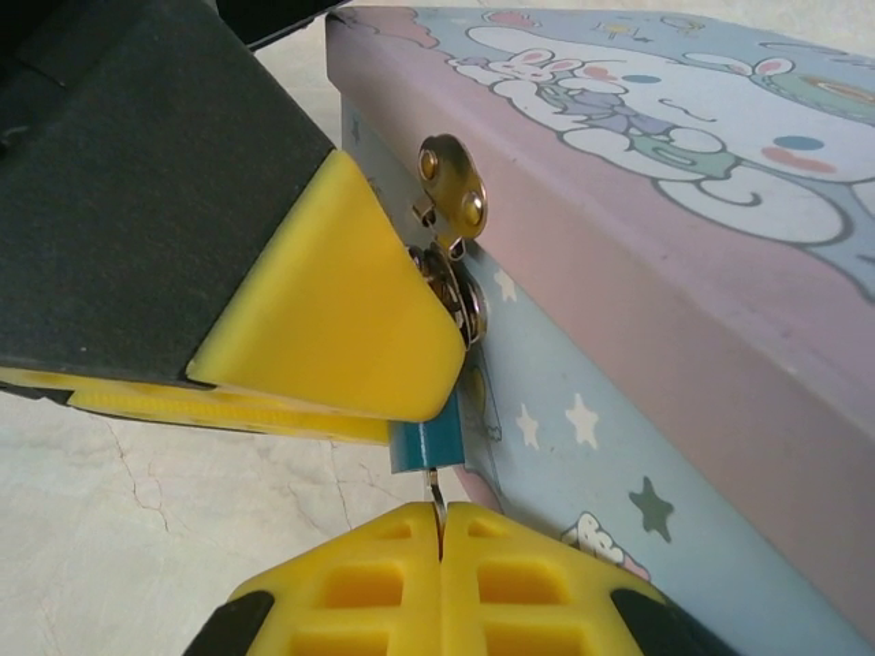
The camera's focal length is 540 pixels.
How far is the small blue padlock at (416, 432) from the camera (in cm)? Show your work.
True size: about 1.2 cm
Edges: (391, 434), (461, 429)
Size in the image = sqrt((461 - 391)^2 + (434 - 429)^2) = 70 px
Distance = focal length * true size / size in the image = 540 * 1.2 / 70 = 9.3 cm
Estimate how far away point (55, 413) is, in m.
0.277
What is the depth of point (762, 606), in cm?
4.8
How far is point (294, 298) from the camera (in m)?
0.066
